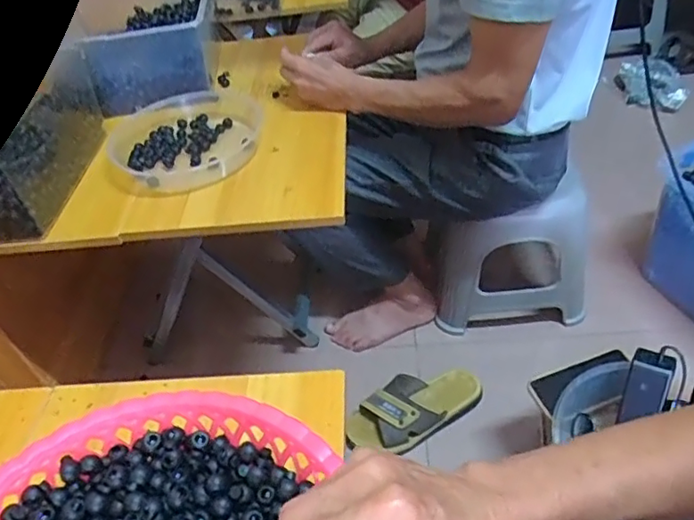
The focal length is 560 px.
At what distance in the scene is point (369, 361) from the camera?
1.187 m

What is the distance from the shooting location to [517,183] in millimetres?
867

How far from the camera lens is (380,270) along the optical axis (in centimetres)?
109.5

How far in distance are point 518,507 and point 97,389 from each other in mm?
436

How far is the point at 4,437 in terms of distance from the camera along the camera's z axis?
0.532 meters

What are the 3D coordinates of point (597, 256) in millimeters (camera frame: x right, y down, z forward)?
(520, -6, 1156)

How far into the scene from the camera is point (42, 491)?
394mm

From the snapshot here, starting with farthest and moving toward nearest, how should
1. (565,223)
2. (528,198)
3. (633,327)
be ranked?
(633,327), (565,223), (528,198)

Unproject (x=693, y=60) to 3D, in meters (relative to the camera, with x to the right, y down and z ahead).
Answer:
(1.148, -0.659, 1.844)

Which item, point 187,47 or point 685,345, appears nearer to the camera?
point 187,47

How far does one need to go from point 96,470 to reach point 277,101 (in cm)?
70.5

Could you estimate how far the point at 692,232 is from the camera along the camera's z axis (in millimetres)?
1043

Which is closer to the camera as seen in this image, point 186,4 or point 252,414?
point 252,414

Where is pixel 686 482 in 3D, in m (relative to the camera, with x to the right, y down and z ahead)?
(0.195, 0.127, 0.319)

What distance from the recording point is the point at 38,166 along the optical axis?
0.747 m

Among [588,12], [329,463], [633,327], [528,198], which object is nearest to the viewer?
[329,463]

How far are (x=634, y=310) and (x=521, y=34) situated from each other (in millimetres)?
677

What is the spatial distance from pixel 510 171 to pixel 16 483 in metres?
0.730

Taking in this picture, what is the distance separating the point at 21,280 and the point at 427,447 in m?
0.859

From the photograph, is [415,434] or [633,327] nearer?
[415,434]

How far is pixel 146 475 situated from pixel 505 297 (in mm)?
860

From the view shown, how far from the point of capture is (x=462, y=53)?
84.1 centimetres

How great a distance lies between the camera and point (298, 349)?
3.967ft
